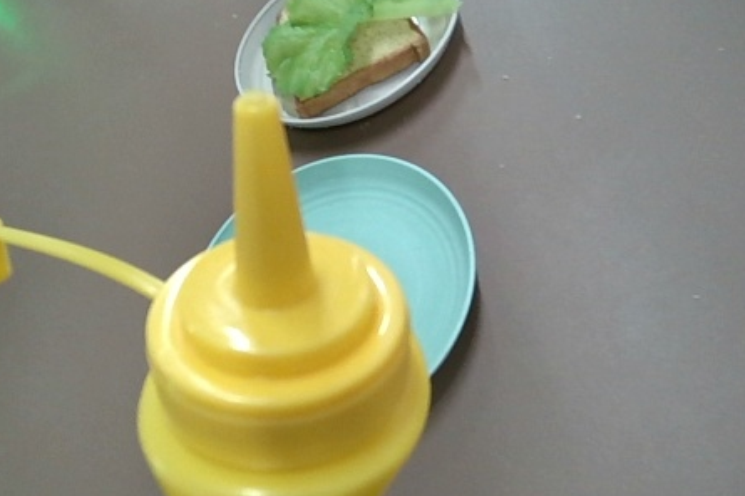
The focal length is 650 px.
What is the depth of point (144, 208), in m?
0.547
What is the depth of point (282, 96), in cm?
53.3
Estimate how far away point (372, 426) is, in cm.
9.3
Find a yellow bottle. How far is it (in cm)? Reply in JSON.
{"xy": [287, 394], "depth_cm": 8.6}
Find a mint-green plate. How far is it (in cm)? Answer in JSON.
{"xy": [384, 203], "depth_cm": 44.3}
